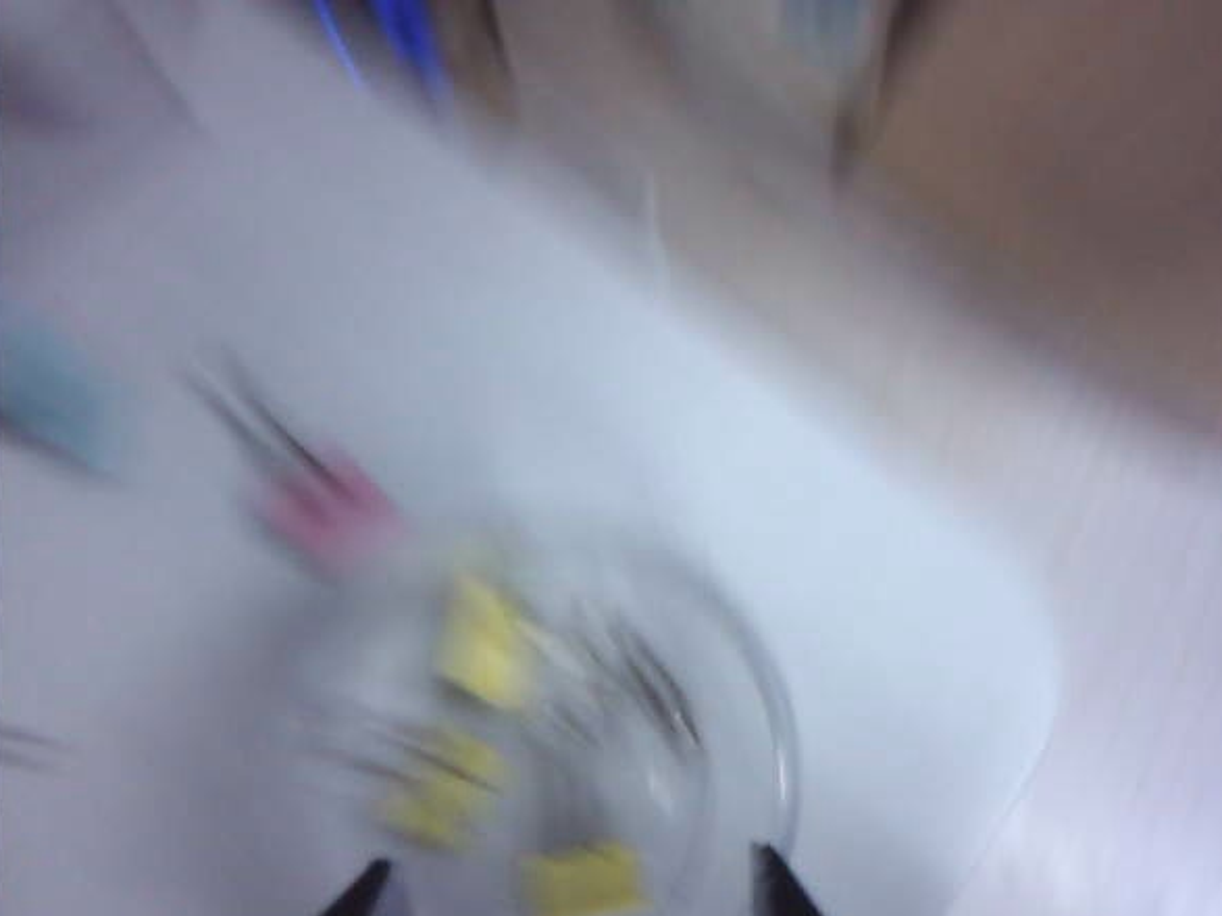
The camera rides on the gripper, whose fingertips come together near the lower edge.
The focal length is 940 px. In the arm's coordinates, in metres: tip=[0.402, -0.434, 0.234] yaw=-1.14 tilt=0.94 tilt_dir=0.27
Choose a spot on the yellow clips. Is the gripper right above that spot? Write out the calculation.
Yellow clips: pixel (581, 885)
Going straight down, the gripper lands at: (484, 903)
Gap right in the image ≈ 0.023 m
Gap up in the image ≈ 0.005 m
Image right, in the arm's axes = (cos(yaw), sin(yaw)) = (cos(-1.14), sin(-1.14)) = (0.418, -0.909)
Image up, in the arm's axes = (-sin(yaw), cos(yaw)) = (0.909, 0.418)
Move = gap right × image right + gap up × image up = 0.023 × (0.418, -0.909) + 0.005 × (0.909, 0.418) = (0.014, -0.019) m
New position = tip + move = (0.402, -0.434) + (0.014, -0.019) = (0.416, -0.453) m
Length of the move = √(0.014² + (-0.019)²) = 0.024 m
Lined up (within 0.02 m)? 0.024 ≥ 0.02, so no
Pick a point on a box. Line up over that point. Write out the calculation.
Box: pixel (717, 690)
Going straight down, the gripper lands at: (484, 903)
Gap right in the image ≈ 0.058 m
Gap up in the image ≈ 0.057 m
Image right, in the arm's axes = (cos(yaw), sin(yaw)) = (cos(-1.14), sin(-1.14)) = (0.418, -0.909)
Image up, in the arm's axes = (-sin(yaw), cos(yaw)) = (0.909, 0.418)
Move = gap right × image right + gap up × image up = 0.058 × (0.418, -0.909) + 0.057 × (0.909, 0.418) = (0.076, -0.029) m
New position = tip + move = (0.402, -0.434) + (0.076, -0.029) = (0.478, -0.463) m
Length of the move = √(0.076² + (-0.029)²) = 0.081 m
Already lined up (within 0.02 m)? 0.081 ≥ 0.02, so no
